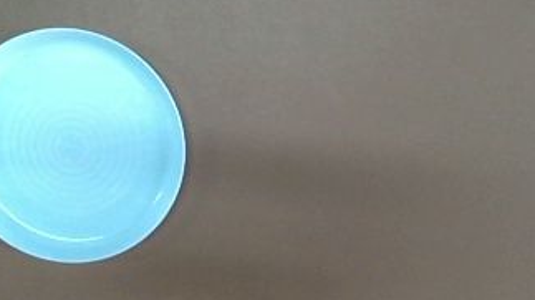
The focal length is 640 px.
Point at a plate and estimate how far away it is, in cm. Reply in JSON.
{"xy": [65, 123], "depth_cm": 51.1}
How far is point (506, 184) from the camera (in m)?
0.531
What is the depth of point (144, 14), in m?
0.495
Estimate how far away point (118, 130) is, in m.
0.513
